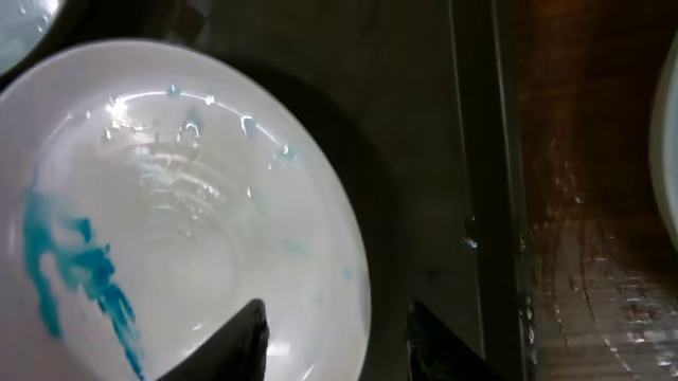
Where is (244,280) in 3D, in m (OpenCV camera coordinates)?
(-0.039, 0.039, 0.146)

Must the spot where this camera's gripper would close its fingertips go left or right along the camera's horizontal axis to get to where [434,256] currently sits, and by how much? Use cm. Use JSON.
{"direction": "right", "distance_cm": 3.9}

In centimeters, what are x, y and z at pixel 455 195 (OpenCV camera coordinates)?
(4.5, 0.2, 12.9)

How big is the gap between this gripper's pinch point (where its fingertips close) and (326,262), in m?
0.042

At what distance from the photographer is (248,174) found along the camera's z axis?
137 millimetres

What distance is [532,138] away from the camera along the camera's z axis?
122 millimetres

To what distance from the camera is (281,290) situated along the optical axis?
0.143m

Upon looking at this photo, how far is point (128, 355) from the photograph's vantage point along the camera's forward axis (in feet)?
0.541

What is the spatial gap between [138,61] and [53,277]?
0.117 m

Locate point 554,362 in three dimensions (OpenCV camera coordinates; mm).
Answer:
(84, 66, 130)

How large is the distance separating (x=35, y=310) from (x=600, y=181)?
0.837 feet

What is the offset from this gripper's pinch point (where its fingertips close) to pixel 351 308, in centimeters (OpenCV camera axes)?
(0.6, 1.2, 4.0)

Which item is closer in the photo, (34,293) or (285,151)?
(285,151)

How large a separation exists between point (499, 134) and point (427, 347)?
84mm

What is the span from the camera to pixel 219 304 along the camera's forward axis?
0.492ft

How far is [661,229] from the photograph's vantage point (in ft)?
0.387

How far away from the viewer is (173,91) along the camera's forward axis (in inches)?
5.32

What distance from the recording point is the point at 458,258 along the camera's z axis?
0.132m

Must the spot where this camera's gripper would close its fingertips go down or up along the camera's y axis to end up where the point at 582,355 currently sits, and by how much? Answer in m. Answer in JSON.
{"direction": "down", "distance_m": 0.028}

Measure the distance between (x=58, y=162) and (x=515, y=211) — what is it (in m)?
0.194

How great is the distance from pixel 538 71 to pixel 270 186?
106mm

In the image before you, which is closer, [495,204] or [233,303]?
[495,204]

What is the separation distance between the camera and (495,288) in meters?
0.131

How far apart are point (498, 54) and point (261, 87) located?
8.9 centimetres
